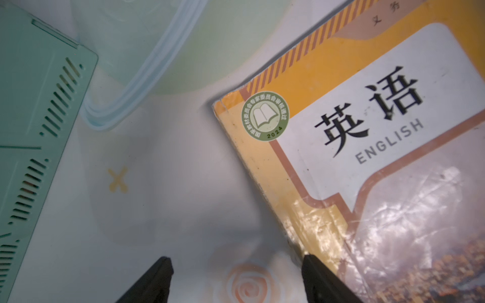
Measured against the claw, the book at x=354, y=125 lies right.
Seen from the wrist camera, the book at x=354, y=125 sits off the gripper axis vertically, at 5.9 cm up.
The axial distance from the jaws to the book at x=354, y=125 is 3.3 cm.
